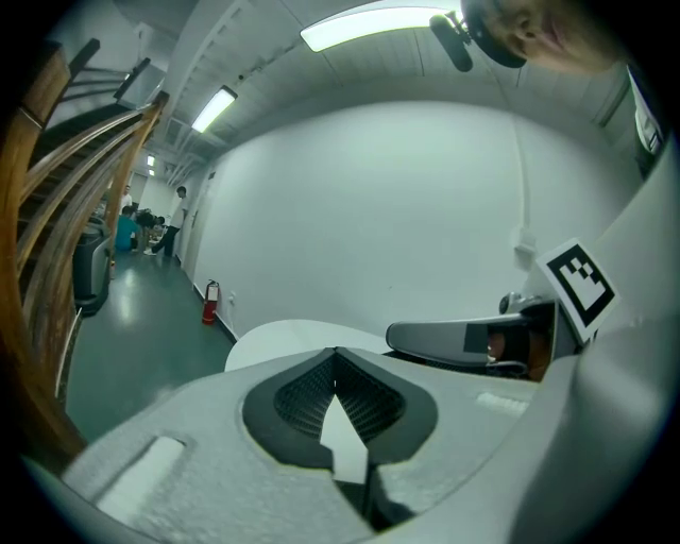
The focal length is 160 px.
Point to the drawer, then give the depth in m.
This photo doesn't show any drawer.

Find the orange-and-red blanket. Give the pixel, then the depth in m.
The camera can't see the orange-and-red blanket from here.

Pixel (283, 250) — depth?
approx. 1.007 metres

Give the pixel coordinates of the fire extinguisher.
(209, 303)

